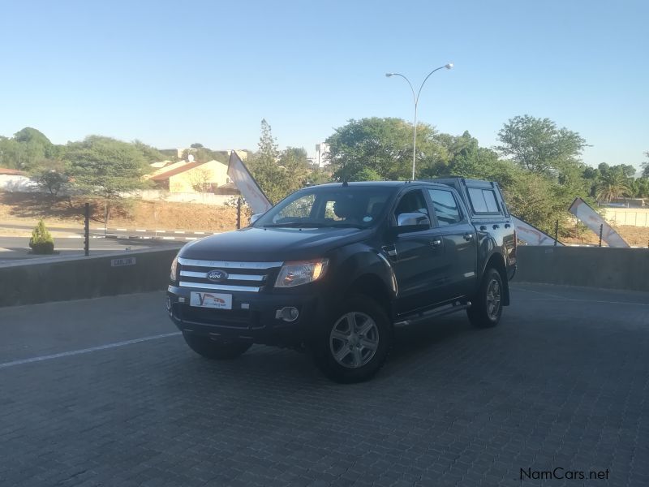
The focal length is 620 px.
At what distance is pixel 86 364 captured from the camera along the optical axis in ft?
20.5

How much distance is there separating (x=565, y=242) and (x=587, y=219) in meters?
21.9

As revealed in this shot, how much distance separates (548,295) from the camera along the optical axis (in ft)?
45.3

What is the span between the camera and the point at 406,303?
6.30m

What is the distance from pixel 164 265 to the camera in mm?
11430

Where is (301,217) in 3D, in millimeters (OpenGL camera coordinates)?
(-252, 287, -6797)

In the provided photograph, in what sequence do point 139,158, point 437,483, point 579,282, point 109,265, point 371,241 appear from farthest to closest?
1. point 139,158
2. point 579,282
3. point 109,265
4. point 371,241
5. point 437,483

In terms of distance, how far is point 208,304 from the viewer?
536 cm

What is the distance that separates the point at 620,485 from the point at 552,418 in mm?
1101

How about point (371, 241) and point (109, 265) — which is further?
point (109, 265)

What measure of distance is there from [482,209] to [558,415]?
169 inches

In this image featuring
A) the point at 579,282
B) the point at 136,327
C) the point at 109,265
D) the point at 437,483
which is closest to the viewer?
the point at 437,483

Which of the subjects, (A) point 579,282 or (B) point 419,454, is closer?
(B) point 419,454

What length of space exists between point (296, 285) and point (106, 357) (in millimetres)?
2608

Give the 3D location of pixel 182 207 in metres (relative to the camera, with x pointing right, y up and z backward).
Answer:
(-11.16, 2.83, -48.88)

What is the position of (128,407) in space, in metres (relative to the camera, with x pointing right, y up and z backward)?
(-1.56, -1.30, -4.96)

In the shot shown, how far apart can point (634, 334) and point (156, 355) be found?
6134 millimetres

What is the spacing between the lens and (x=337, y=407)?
4.98 meters

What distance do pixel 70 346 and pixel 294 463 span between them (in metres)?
4.07

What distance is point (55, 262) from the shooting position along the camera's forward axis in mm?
9445

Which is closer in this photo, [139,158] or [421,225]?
[421,225]

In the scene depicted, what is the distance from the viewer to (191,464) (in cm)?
388

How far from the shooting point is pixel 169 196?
51.6 m
